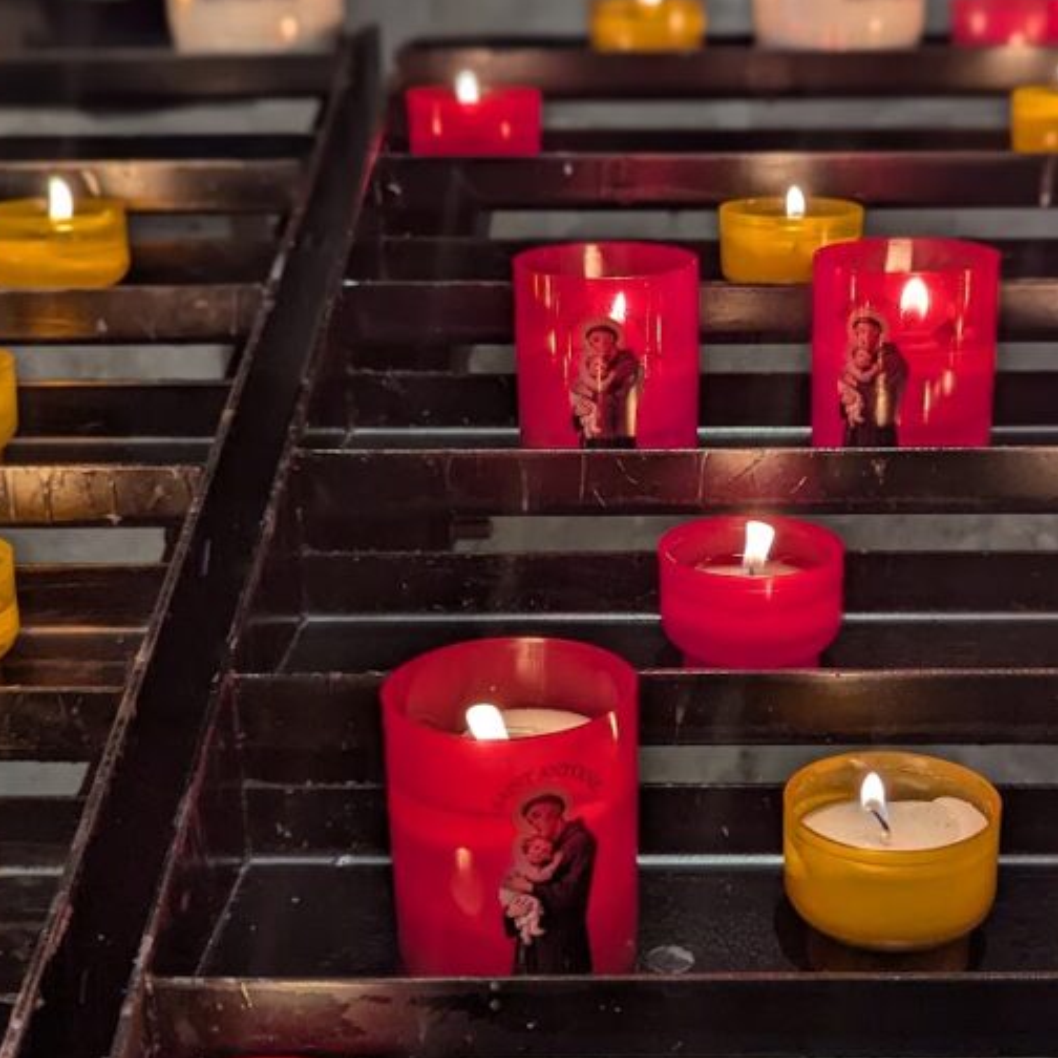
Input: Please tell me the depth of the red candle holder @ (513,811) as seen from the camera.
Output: 59.0 cm.
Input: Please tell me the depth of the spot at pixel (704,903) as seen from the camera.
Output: 64.8 cm.
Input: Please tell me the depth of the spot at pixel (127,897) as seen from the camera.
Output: 61.0 cm.
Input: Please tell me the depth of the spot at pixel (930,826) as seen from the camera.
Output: 62.4 cm.
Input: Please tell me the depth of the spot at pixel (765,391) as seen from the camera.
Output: 80.0 cm.
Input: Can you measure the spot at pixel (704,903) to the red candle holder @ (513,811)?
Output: 7.8 cm.
